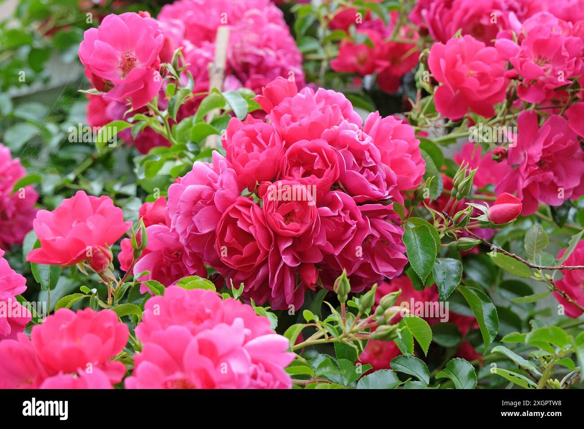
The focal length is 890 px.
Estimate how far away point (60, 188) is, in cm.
88.1
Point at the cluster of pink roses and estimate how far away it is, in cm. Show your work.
Location: (300, 196)
Endpoints: (151, 227), (419, 152)
Size in the image = √((419 - 151)² + (227 - 152)²) = 278 px
Real size ≈ 17.5 cm
Depth = focal length × real size / size in the image = 890 × 17.5 / 278 = 56.0 cm
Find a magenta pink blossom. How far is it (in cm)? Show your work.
Location: (76, 229)
Endpoints: (26, 257), (121, 209)
Size in the image = √((121 - 26)² + (257 - 209)²) = 106 px
Real size ≈ 6.3 cm
Depth = focal length × real size / size in the image = 890 × 6.3 / 106 = 52.9 cm
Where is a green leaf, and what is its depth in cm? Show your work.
Location: (482, 312)
Endpoints: (471, 287), (494, 339)
Size in the image = √((494 - 471)² + (339 - 287)²) = 57 px
Real size ≈ 3.9 cm
Depth = focal length × real size / size in the image = 890 × 3.9 / 57 = 60.9 cm
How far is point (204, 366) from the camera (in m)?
0.43
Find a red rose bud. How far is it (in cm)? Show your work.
Location: (504, 209)
Endpoints: (490, 221), (519, 198)
Size in the image = √((519 - 490)² + (221 - 198)²) = 37 px
Real size ≈ 2.4 cm
Depth = focal length × real size / size in the image = 890 × 2.4 / 37 = 57.7 cm
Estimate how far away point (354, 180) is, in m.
0.56
